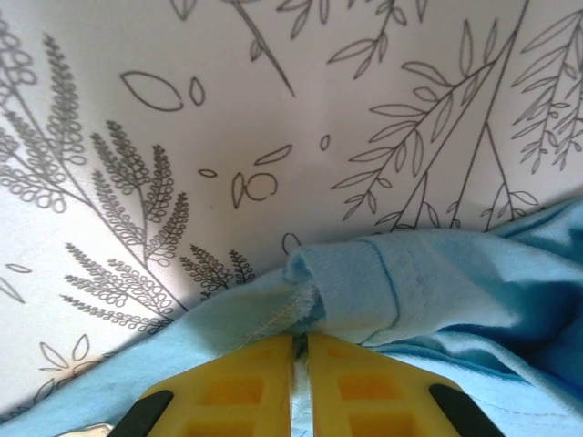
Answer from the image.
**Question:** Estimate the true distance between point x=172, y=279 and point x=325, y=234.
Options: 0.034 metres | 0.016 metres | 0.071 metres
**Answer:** 0.034 metres

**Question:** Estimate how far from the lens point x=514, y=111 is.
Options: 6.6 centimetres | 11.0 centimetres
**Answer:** 6.6 centimetres

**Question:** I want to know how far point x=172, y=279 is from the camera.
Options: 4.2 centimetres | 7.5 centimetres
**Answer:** 7.5 centimetres

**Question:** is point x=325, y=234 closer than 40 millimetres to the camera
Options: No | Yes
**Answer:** No

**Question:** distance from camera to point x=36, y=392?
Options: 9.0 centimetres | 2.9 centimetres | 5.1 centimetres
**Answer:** 9.0 centimetres

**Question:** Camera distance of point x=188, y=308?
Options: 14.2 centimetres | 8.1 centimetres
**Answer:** 8.1 centimetres

